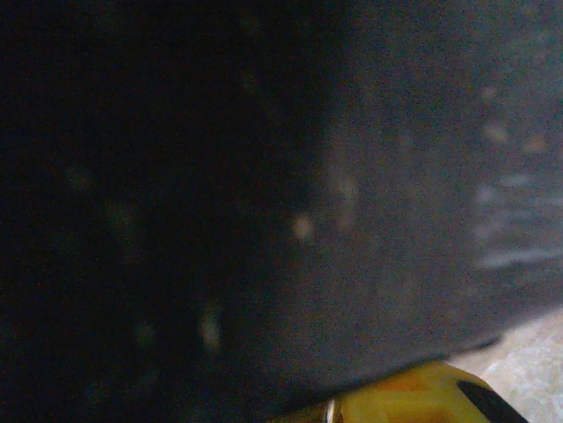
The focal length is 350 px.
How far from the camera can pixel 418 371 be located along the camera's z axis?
70mm

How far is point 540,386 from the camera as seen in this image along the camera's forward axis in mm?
290

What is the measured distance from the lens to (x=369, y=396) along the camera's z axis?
6.1 centimetres

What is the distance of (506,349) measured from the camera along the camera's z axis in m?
0.237

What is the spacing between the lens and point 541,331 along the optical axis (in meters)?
0.264

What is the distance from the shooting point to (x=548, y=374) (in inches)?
11.52

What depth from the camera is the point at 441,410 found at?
5.7 cm
